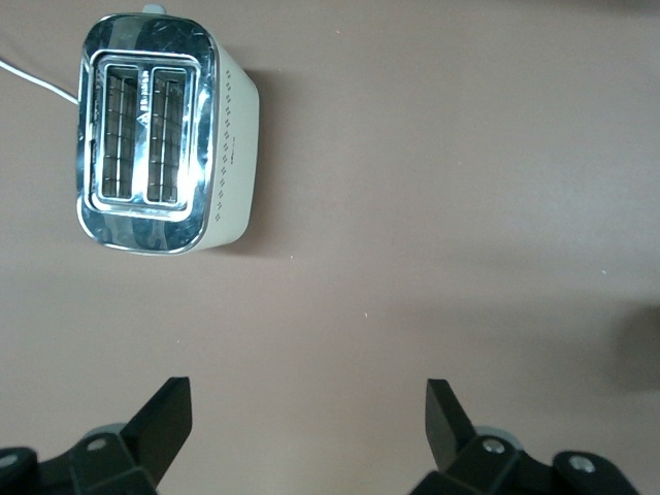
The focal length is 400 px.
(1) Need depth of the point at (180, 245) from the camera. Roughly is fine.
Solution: Its depth is about 0.43 metres.
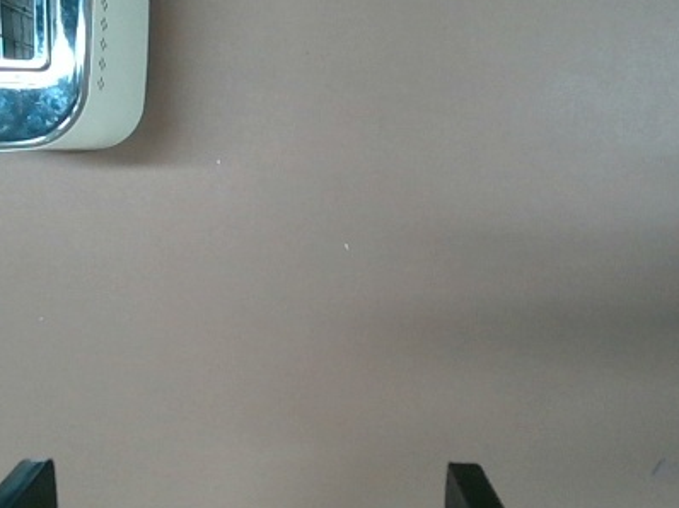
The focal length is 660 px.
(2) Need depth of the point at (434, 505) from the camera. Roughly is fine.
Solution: Its depth is about 0.65 metres.
